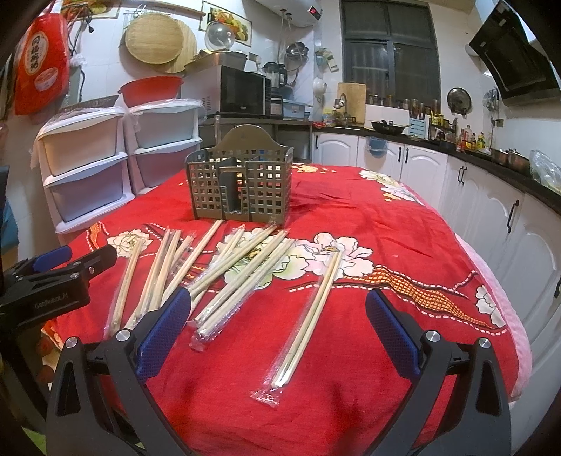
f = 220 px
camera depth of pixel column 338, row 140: 174 centimetres.
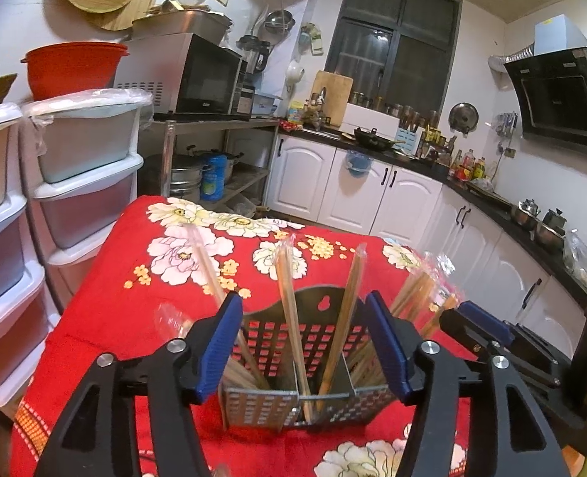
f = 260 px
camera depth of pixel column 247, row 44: 96 centimetres.
